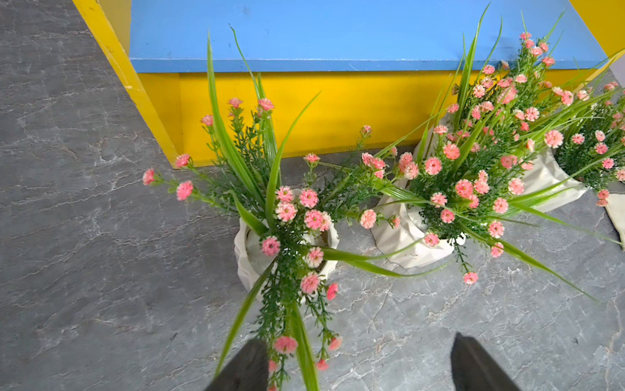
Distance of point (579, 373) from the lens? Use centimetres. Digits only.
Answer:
30.0
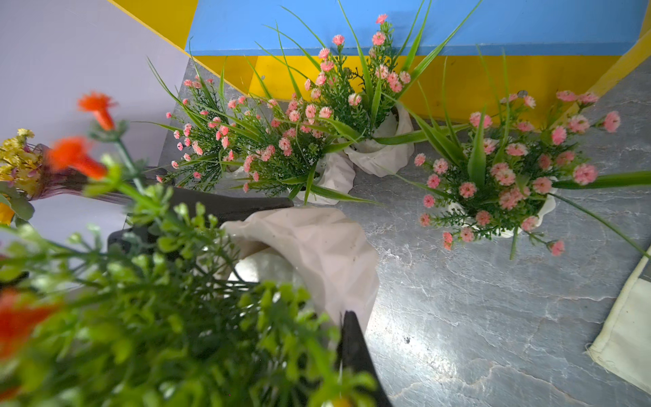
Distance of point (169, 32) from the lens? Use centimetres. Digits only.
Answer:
33.1
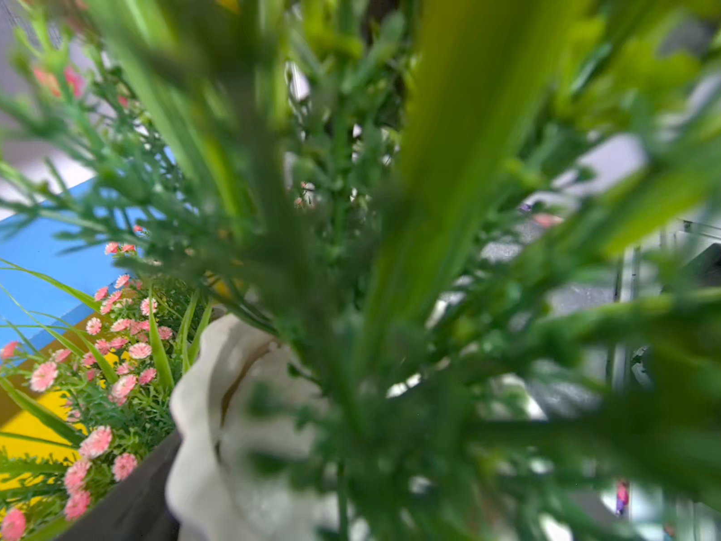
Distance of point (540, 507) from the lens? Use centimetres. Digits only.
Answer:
6.3
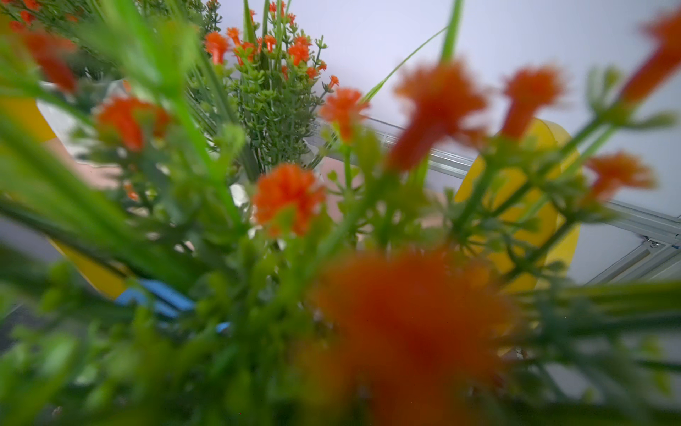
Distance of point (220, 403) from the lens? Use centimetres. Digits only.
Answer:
5.7
